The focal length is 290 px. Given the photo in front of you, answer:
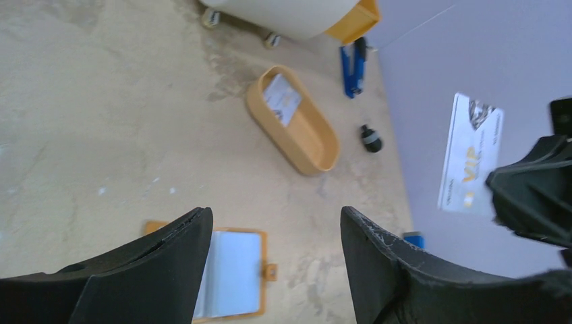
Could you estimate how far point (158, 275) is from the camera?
0.09 meters

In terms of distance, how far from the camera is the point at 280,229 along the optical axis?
0.43 m

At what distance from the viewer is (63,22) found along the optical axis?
0.30 m

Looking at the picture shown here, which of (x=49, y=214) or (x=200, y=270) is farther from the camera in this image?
(x=49, y=214)

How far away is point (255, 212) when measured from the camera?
409 millimetres

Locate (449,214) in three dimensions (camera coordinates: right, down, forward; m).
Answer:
(0.388, 0.121, 0.702)

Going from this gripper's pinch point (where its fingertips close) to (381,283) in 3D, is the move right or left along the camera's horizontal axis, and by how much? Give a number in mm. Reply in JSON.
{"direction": "right", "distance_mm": 34}

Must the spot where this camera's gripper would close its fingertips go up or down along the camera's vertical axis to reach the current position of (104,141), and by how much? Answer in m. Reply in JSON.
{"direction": "up", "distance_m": 0.049}

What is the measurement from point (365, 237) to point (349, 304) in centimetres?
45.5

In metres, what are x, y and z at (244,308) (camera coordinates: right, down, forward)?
(-0.055, 0.171, 0.345)

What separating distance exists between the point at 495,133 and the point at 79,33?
16.34 inches

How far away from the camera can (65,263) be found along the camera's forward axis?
9.89 inches

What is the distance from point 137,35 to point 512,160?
741 millimetres

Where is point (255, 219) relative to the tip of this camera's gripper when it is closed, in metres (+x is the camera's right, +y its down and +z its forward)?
(-0.041, 0.051, 0.259)

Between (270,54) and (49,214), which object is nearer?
(49,214)

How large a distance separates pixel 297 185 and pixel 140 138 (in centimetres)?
25.0

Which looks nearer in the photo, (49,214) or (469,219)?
(49,214)

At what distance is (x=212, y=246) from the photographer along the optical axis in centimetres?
34.1

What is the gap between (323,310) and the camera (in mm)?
450

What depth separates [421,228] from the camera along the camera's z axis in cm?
74.5

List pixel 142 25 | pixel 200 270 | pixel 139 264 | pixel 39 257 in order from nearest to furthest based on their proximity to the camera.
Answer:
pixel 139 264, pixel 200 270, pixel 39 257, pixel 142 25

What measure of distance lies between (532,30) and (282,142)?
24.82 inches

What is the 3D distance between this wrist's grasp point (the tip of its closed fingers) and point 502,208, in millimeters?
209

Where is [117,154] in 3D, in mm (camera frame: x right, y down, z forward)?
(-183, -11, 304)

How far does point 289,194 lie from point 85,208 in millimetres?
275

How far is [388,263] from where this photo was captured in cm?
7.9

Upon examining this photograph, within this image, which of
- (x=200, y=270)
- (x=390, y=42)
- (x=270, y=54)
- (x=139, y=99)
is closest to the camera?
(x=200, y=270)
